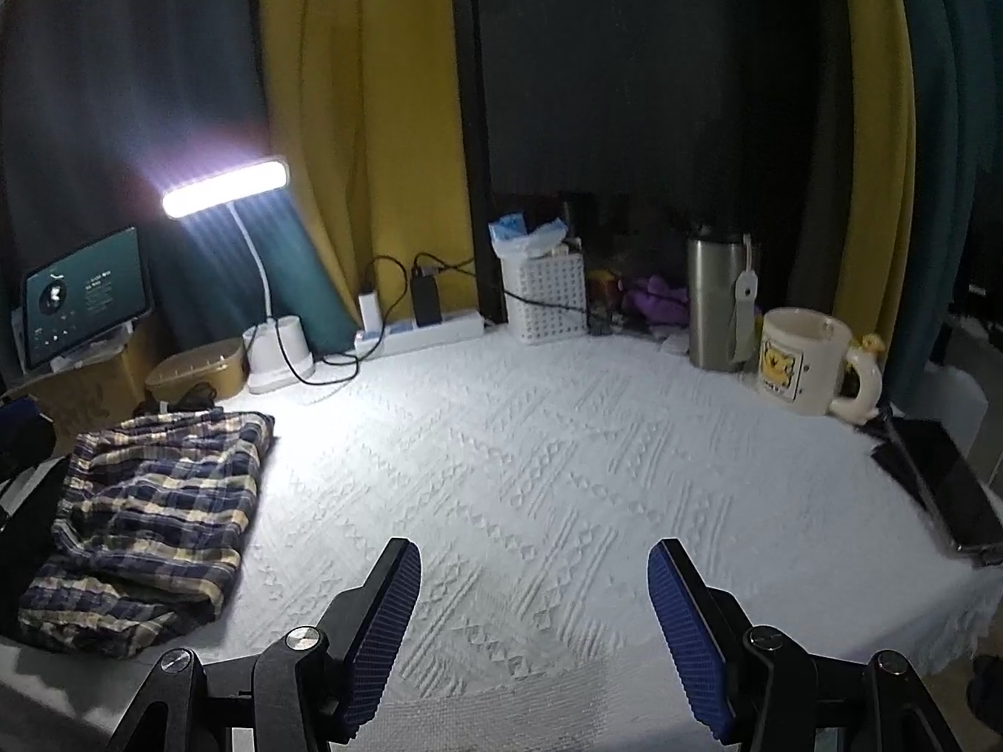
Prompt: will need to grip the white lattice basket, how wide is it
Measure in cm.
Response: 10.5 centimetres.

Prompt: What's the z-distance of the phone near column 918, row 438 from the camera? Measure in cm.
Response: 31.0 centimetres.

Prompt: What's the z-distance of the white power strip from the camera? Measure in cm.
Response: 63.6 centimetres.

